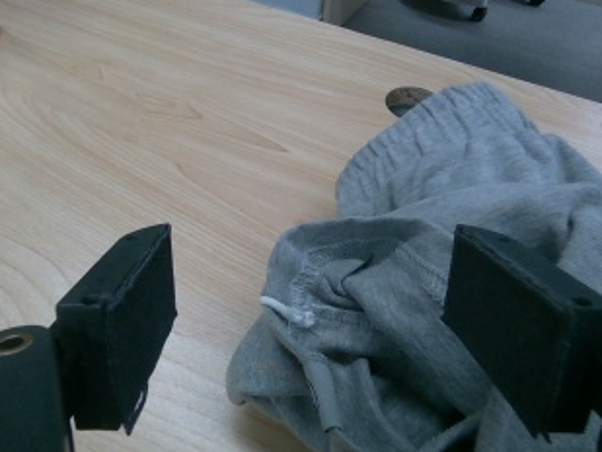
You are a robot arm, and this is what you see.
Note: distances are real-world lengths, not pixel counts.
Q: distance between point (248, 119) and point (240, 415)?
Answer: 207 mm
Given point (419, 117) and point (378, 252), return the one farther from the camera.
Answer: point (419, 117)
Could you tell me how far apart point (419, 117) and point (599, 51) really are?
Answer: 1871 mm
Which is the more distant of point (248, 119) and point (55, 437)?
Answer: point (248, 119)
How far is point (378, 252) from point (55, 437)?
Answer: 131 mm
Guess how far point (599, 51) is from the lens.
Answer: 1642 mm
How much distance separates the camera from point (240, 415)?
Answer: 185 mm
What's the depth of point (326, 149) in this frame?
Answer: 300 mm
